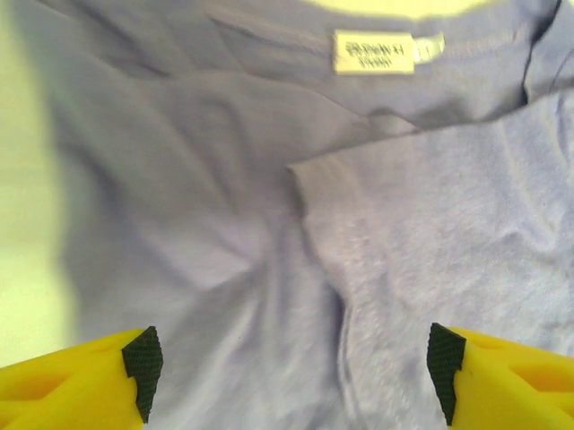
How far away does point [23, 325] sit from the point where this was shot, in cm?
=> 12.2cm
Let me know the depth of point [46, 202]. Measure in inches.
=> 4.9in
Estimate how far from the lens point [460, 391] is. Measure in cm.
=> 7.8cm
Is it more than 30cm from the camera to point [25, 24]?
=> no
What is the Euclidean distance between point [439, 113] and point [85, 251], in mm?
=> 165mm
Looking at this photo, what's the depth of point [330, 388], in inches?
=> 5.9in
